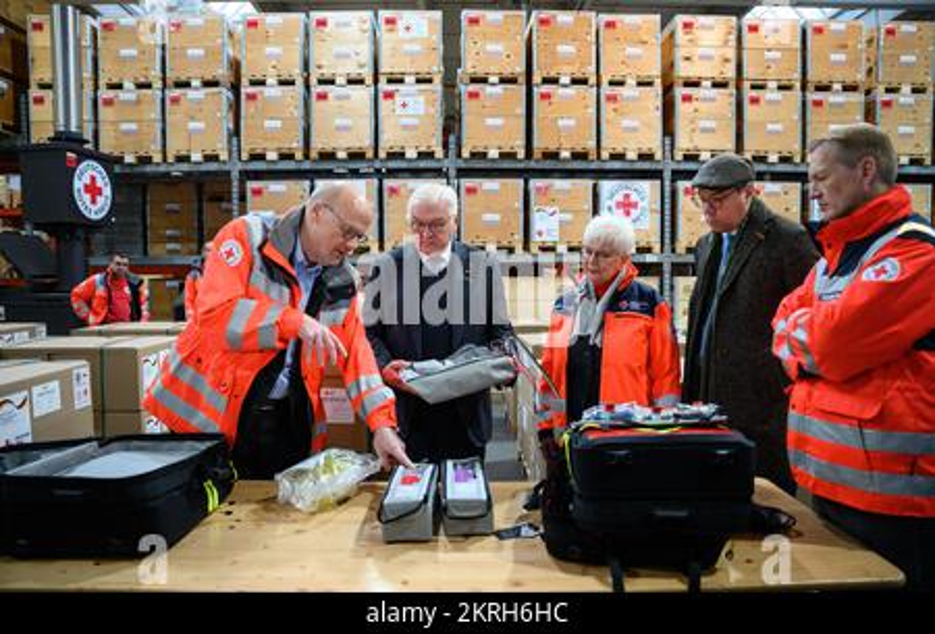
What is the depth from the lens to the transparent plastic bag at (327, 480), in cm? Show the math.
Opposite edges: (280, 503), (372, 455)
True size across the view: about 32.3 cm
Size in the image = sqrt((372 - 280)^2 + (503 - 455)^2) = 104 px
Focal length: about 640 px
Depth = focal length * true size / size in the image = 640 * 32.3 / 104 = 198.8 cm
